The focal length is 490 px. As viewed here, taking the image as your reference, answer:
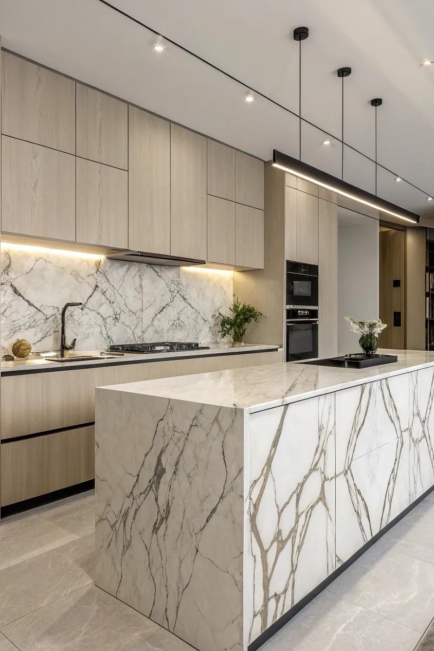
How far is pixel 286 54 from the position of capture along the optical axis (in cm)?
287

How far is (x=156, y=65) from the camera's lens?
3.03 metres

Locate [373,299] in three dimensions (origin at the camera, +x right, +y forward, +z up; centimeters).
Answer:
(211, 655, 36)

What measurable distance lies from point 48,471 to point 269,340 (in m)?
2.54

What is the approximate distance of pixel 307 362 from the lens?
3.07m

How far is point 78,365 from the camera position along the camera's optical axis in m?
3.11

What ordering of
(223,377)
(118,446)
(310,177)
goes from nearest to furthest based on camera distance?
(118,446)
(223,377)
(310,177)

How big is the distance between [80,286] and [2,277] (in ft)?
1.94

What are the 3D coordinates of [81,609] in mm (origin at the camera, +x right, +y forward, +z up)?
(-538, 1942, -1127)

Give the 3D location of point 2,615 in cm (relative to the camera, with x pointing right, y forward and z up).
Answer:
(-84, 191, -113)

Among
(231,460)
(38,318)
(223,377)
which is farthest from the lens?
(38,318)

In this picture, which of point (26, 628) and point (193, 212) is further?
point (193, 212)

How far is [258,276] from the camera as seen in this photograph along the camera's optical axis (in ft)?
16.3

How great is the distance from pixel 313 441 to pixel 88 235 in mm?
2129

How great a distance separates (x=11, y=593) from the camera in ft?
6.79

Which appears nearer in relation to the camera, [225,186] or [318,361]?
[318,361]

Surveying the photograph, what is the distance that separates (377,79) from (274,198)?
1840mm

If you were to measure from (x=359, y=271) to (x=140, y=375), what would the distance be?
420 centimetres

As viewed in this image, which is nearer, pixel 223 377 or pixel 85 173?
pixel 223 377

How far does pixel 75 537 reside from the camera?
102 inches

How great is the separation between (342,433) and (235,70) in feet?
7.66

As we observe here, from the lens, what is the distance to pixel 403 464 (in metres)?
2.74

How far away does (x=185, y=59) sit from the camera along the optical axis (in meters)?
2.96
